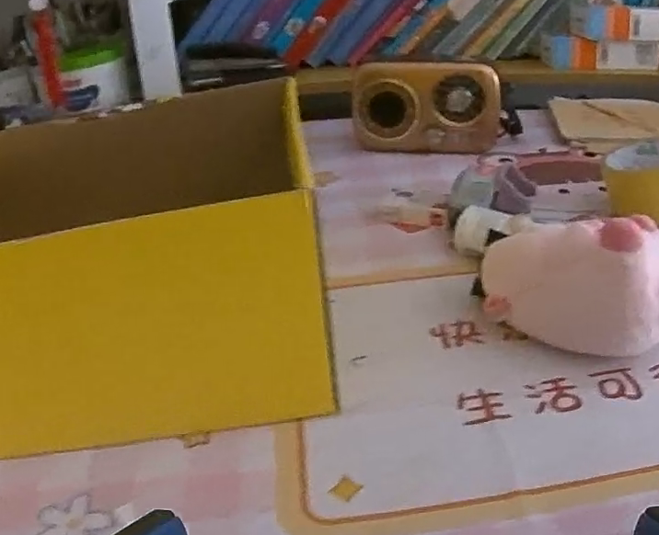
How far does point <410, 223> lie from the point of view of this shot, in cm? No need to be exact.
Approx. 50 cm
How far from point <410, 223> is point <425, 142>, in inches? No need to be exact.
Approx. 6 in
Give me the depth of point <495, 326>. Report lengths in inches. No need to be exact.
Approx. 15 in
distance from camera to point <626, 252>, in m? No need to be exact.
Approx. 0.30 m
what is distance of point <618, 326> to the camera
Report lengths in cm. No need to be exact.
Approx. 31 cm
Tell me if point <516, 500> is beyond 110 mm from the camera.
Yep
